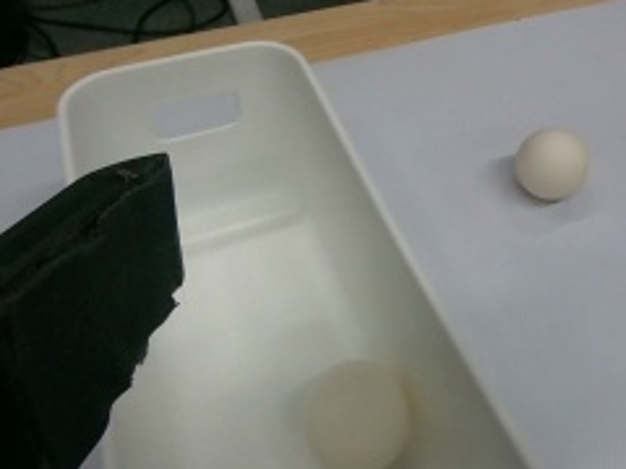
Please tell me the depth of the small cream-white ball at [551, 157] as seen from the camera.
Roughly 11.9 in from the viewpoint.
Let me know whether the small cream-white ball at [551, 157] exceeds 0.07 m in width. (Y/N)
N
